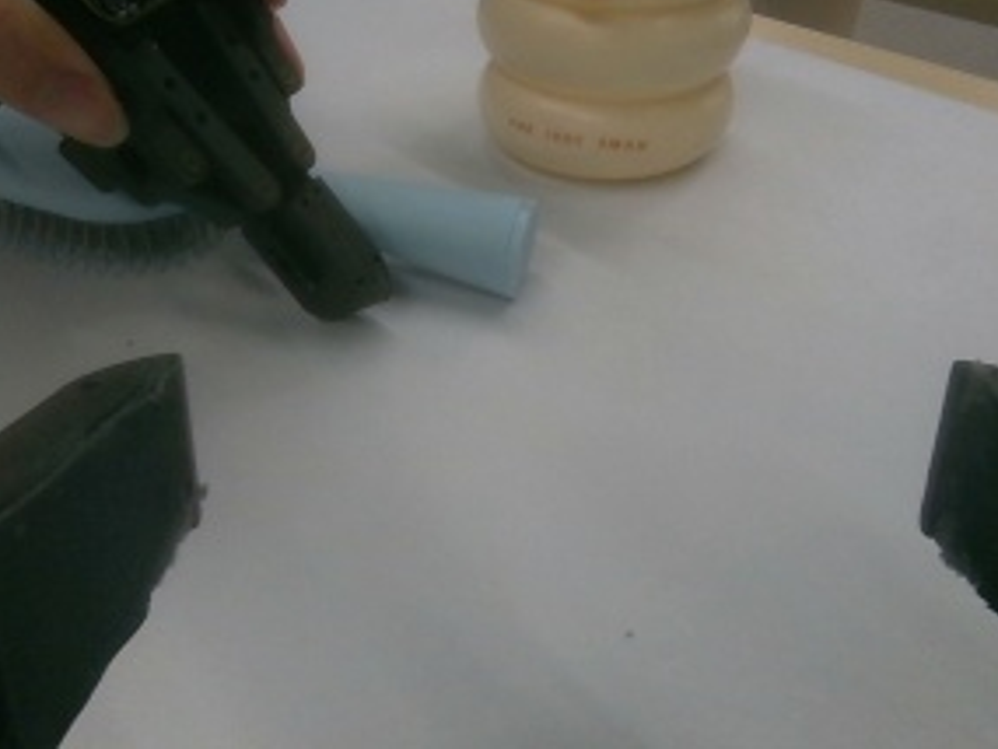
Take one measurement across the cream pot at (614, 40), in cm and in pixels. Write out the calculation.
True size ~ 9.4 cm
Edges: (484, 45), (744, 45)
Apparent size = 744 - 484 = 260 px
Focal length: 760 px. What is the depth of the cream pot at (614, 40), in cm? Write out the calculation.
Distance from the camera = focal length * true size / apparent size = 760 * 9.4 / 260 = 27.5 cm
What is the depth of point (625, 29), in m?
0.255
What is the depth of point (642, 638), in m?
0.159
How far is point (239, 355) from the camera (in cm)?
22.4
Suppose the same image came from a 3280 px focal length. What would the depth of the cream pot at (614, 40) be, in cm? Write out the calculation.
Distance from the camera = focal length * true size / apparent size = 3280 * 9.4 / 260 = 118.6 cm
